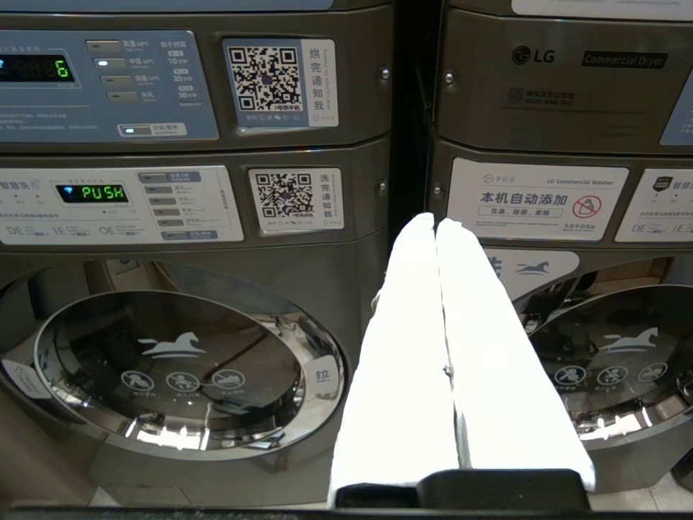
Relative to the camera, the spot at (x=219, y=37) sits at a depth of 17 in.
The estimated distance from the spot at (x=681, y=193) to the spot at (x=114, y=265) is 27 in.
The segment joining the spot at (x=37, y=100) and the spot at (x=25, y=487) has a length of 40 in.
